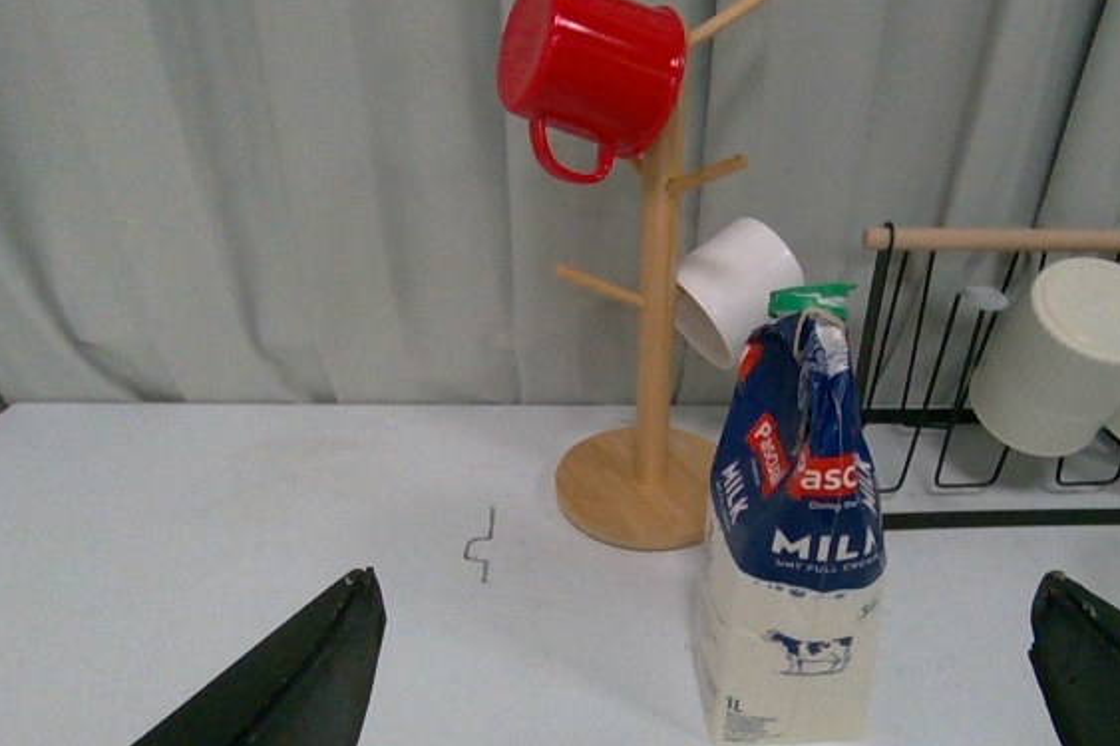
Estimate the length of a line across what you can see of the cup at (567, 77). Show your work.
Physical size ≈ 8.9 cm
Opposite edges: (499, 56), (672, 111)
Size in pixels = √((672 - 499)² + (111 - 56)²) = 182 px
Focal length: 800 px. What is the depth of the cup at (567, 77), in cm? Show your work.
Depth = focal length × physical size / size in pixels = 800 × 8.9 / 182 = 39.1 cm
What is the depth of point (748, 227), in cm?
48.3
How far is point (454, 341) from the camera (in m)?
0.589
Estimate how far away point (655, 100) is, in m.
0.378
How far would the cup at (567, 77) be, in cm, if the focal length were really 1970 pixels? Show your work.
Depth = focal length × physical size / size in pixels = 1970 × 8.9 / 182 = 96.3 cm
